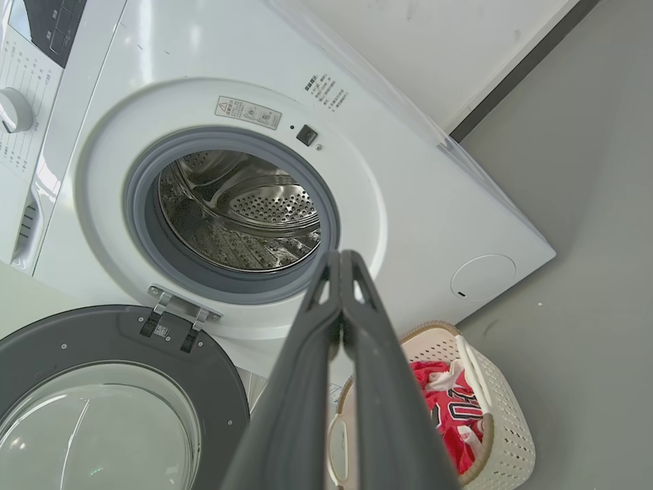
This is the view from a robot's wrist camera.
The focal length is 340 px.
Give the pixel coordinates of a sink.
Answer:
Can't see any sink
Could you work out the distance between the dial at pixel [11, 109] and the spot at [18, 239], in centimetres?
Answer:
22.4
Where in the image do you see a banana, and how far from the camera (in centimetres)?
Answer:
Not in view
